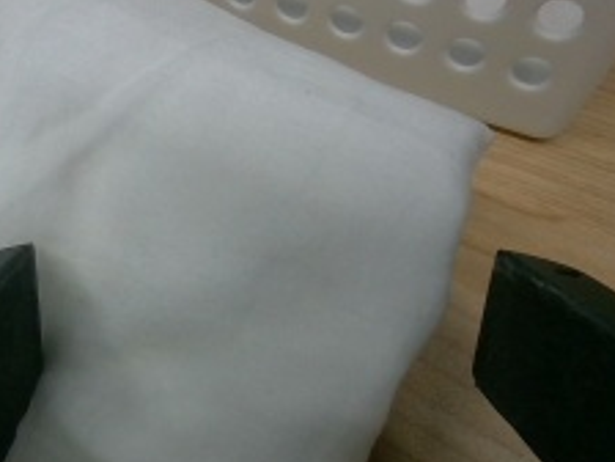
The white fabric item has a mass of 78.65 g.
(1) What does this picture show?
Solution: A close view of a soft white cloth item on a wood-grain surface, with part of a pale plastic container with round holes behind it and dark gripper fingers at the sides.
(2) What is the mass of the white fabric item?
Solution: The white fabric item has a mass of 78.65 g.
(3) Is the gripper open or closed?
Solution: The gripper is open, with its two dark fingers spread apart.
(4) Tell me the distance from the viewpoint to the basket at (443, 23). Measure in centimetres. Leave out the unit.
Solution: 14.5
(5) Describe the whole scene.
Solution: A plain white fabric item, soft and slightly puffy, fills much of the view and rests on a light brown wood-grain surface. Behind it at the top is part of an off-white plastic container with rows of round holes. Dark gripper fingers come in at the left and right edges.
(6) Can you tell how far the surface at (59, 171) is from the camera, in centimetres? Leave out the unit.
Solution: 11.6
